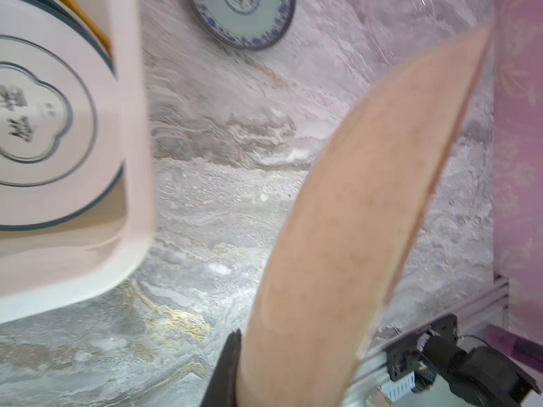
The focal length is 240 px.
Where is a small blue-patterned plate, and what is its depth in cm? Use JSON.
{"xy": [249, 24], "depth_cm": 31.7}
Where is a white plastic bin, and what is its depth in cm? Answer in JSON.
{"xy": [69, 270], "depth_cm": 12.6}
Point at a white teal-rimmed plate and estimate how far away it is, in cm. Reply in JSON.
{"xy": [22, 152], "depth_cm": 20.5}
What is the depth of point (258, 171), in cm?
34.1
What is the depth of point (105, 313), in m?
0.29
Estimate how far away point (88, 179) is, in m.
0.22
